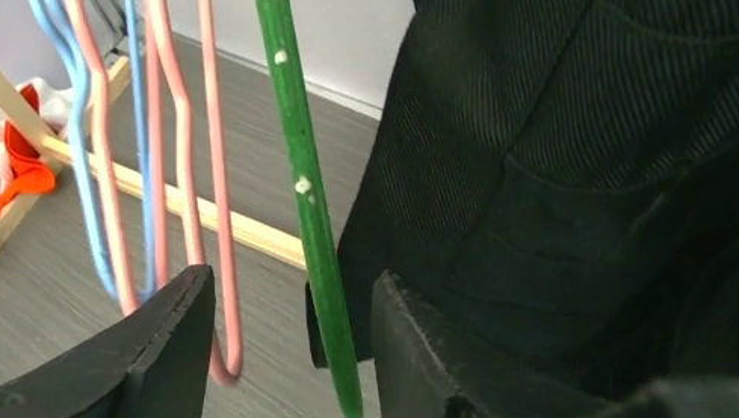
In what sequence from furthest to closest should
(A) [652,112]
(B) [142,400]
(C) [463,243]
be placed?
1. (C) [463,243]
2. (A) [652,112]
3. (B) [142,400]

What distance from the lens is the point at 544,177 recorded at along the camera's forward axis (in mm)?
127

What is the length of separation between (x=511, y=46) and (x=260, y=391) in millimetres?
471

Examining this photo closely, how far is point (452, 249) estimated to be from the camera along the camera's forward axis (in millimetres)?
173

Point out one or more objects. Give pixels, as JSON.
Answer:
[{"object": "green hanger", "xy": [275, 58]}]

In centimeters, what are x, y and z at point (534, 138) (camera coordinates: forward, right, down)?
(12.2, 2.9, -1.3)

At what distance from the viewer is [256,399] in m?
0.533

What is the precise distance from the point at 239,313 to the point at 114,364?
1.640 feet

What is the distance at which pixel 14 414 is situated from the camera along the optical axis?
6.2cm

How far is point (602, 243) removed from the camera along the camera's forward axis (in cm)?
14.3

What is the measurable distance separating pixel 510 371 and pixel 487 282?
90mm

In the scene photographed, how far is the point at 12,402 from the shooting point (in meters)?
0.068

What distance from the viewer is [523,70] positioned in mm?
115

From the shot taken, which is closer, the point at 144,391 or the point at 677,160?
the point at 144,391

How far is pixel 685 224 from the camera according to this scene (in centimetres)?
14.9

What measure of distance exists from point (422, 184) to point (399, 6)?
1.351 feet

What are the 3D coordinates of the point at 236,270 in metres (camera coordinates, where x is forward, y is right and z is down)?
(0.592, -0.123, 0.057)

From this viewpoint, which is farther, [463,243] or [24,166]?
[24,166]
